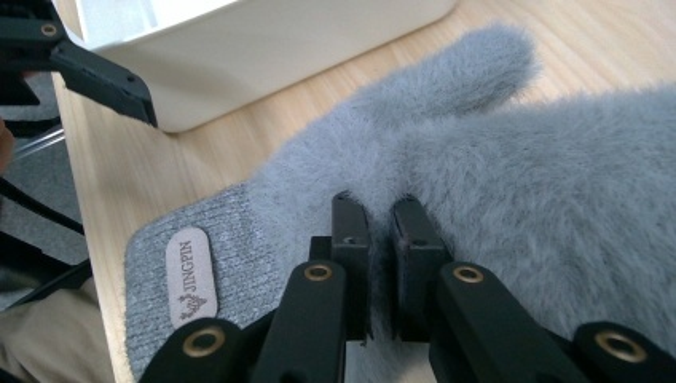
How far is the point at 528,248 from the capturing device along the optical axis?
0.287 feet

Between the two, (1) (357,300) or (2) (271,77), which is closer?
(1) (357,300)

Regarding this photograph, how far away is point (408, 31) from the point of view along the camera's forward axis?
0.860ft

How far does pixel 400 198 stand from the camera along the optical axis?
0.10m

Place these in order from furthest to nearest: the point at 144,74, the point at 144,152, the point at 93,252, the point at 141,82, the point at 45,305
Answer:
the point at 45,305 → the point at 144,152 → the point at 93,252 → the point at 144,74 → the point at 141,82

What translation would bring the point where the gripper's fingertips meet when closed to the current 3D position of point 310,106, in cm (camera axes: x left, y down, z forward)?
(2.9, -7.0, 14.7)

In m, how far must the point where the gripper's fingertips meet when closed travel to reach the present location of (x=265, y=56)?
0.15

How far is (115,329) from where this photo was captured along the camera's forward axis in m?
0.22

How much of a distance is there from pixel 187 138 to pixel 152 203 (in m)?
0.06

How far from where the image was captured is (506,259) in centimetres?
8.7

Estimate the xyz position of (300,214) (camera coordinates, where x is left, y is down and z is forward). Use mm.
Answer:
(11, 7, 106)

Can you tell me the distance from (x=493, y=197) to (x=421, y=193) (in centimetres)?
1.9

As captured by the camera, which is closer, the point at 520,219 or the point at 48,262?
the point at 520,219

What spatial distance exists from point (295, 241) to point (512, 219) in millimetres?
60

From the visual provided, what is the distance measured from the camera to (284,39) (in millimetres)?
211

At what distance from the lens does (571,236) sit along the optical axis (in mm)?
86

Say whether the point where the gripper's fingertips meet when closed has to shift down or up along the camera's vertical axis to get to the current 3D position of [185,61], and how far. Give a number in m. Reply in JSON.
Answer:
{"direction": "up", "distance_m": 0.080}

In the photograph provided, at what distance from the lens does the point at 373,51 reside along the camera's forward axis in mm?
270

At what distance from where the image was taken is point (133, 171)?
0.26 meters

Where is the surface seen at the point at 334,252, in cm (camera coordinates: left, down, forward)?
(0.1, 1.3, 7.6)

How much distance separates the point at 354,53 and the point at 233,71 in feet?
0.30

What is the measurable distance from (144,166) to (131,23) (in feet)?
0.48

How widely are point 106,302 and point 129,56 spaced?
0.16m

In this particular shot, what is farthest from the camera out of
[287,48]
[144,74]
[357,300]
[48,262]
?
[48,262]

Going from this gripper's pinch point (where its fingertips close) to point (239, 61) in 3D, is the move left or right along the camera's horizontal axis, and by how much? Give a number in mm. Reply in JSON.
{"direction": "left", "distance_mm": 69}

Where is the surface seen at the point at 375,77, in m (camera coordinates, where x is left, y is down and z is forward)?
(-0.029, -0.086, 0.261)

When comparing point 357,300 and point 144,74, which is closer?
point 357,300
